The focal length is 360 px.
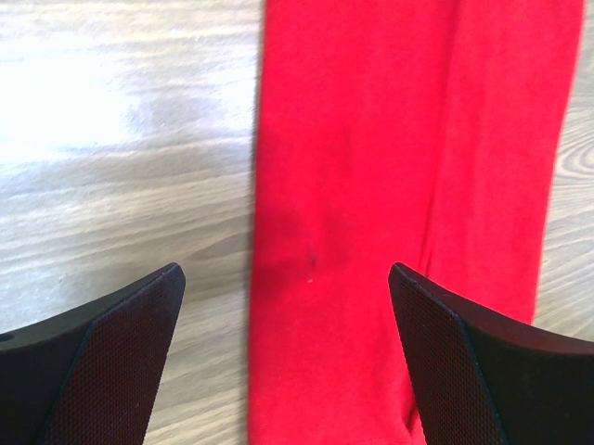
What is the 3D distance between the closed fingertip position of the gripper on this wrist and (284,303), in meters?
0.058

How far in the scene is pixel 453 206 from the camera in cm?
23.7

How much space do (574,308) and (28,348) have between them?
0.383 meters

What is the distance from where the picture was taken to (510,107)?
0.785 feet

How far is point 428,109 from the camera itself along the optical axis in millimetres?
215

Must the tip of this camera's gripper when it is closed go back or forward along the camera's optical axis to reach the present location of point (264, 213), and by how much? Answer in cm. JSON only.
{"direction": "forward", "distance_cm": 4.0}

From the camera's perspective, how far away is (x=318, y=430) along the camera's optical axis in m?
0.227

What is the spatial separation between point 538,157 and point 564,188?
0.045 meters

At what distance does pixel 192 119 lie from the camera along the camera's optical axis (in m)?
0.168

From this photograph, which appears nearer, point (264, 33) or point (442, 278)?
point (264, 33)

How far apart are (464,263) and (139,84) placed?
8.82 inches

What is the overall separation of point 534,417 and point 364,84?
0.572ft

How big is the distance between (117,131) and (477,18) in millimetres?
213

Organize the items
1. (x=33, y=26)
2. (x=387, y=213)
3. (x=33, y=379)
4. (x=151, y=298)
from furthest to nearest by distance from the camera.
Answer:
(x=387, y=213)
(x=33, y=26)
(x=151, y=298)
(x=33, y=379)

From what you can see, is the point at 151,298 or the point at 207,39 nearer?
the point at 151,298

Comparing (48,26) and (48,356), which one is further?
(48,26)

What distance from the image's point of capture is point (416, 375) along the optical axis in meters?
0.118

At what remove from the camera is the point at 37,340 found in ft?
0.243

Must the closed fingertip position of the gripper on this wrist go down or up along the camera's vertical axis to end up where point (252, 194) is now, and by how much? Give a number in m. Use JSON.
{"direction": "up", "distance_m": 0.035}

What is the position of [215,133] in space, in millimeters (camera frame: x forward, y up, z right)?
(173, 44, -40)

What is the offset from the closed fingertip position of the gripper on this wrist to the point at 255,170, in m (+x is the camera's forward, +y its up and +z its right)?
(0.034, 0.047, -0.016)

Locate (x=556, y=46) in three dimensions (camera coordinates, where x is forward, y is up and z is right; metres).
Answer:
(0.245, 0.123, 0.175)

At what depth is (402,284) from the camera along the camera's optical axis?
0.132 metres

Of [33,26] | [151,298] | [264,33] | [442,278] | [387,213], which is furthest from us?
[442,278]

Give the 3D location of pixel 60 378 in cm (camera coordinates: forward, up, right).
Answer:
(7.4, -3.1, -4.9)

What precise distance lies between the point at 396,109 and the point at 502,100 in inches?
3.30

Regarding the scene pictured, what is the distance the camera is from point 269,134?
0.182 meters
